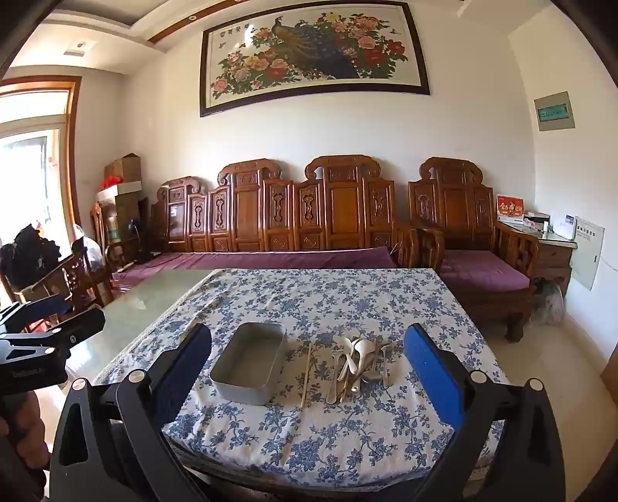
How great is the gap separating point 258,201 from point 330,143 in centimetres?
67.3

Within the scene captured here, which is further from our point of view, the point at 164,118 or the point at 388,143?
the point at 164,118

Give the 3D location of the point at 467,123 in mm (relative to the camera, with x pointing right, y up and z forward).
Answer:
(1206, 1029, 1263)

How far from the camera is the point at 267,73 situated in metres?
1.40

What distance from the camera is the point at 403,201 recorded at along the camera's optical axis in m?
1.56

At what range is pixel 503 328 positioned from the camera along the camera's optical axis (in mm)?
1065

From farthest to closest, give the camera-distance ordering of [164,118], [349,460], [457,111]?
[164,118], [457,111], [349,460]

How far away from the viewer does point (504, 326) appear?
1.06m

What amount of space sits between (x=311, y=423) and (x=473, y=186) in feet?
5.81

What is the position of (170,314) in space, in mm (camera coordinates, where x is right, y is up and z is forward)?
(-470, -184, 707)

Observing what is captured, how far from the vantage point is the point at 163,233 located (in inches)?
74.58

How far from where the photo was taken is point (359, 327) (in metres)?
0.61

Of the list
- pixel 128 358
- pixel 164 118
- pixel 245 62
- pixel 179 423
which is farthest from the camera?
pixel 164 118

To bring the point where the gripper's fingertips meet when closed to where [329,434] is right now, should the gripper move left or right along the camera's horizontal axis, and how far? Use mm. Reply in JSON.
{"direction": "right", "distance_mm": 35}

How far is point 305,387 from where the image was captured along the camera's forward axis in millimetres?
427

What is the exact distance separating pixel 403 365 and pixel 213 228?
67.53 inches

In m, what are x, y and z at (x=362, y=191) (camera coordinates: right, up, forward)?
(0.375, 0.470, 1.539)

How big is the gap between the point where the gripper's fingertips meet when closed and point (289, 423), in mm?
332

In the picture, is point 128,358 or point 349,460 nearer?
point 349,460

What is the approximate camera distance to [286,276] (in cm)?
96.8

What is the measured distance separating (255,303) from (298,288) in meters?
0.17

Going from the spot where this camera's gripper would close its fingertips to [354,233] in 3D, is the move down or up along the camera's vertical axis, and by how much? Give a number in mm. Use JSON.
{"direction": "up", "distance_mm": 223}

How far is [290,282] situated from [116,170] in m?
2.16

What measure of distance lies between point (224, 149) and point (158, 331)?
156.0 centimetres

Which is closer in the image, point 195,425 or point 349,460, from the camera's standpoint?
point 349,460

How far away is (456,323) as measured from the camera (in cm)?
56.4

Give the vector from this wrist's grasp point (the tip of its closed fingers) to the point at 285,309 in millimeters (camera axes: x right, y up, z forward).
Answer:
(-70, -115, 595)
